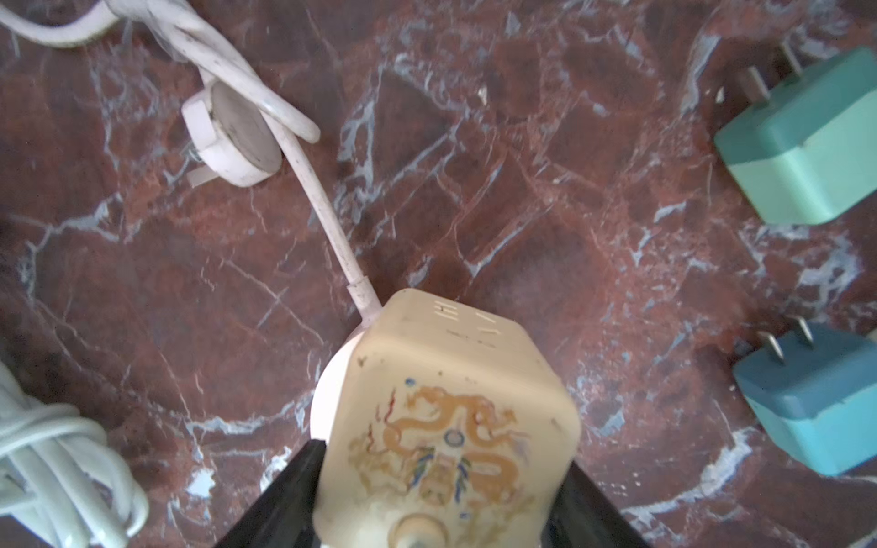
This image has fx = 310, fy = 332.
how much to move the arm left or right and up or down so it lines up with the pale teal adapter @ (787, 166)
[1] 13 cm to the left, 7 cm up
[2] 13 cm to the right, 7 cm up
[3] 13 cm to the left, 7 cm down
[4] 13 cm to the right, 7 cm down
2
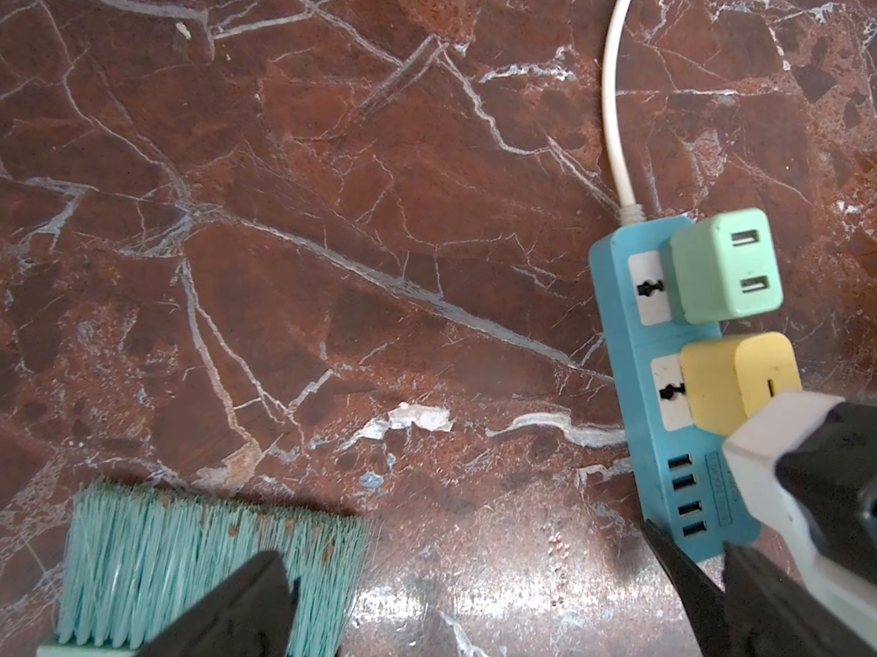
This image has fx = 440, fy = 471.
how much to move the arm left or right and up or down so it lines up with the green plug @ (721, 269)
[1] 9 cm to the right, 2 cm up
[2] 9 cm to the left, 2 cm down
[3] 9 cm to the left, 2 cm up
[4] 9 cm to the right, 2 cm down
1
